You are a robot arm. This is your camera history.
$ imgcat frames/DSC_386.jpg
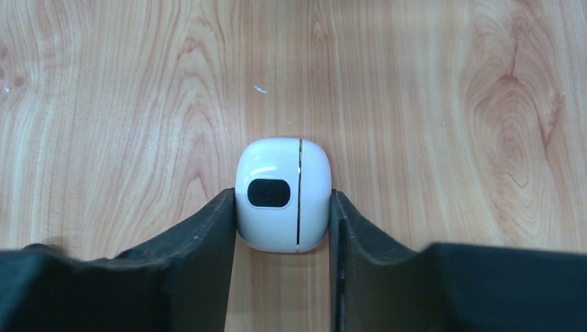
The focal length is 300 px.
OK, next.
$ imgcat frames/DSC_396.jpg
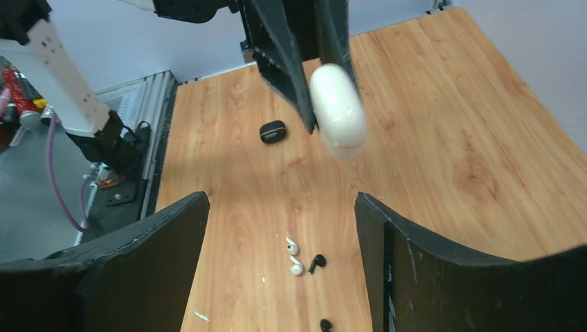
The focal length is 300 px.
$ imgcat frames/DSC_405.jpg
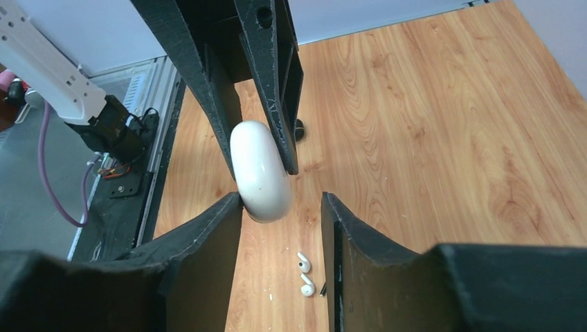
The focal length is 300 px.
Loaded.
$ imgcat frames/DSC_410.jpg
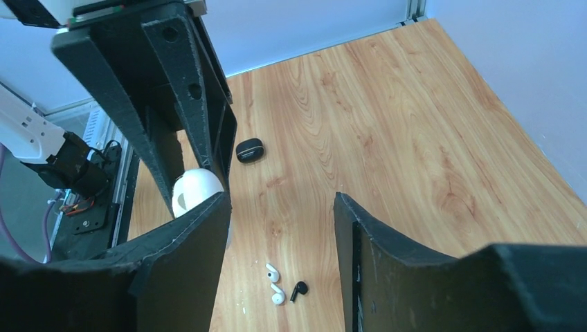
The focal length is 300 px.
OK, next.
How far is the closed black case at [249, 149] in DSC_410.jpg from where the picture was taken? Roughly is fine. Around 56 cm
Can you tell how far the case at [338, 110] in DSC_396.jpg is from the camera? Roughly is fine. Around 15 cm
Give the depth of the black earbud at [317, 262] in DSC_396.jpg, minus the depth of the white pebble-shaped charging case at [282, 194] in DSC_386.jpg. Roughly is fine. 30 cm
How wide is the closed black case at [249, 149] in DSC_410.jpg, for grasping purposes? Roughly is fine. Around 5 cm
